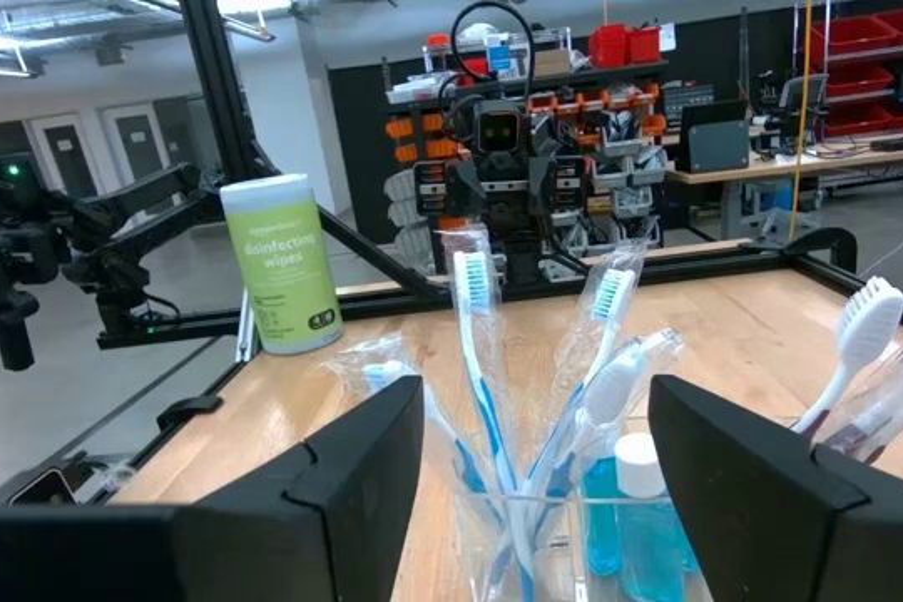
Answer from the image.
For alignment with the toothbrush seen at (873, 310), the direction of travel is right.
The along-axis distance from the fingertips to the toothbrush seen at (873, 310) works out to 70mm.
